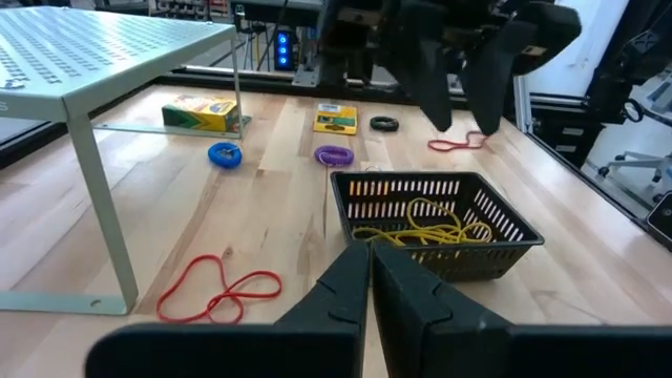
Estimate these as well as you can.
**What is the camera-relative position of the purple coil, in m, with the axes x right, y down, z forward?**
(-0.009, -0.050, 0.472)

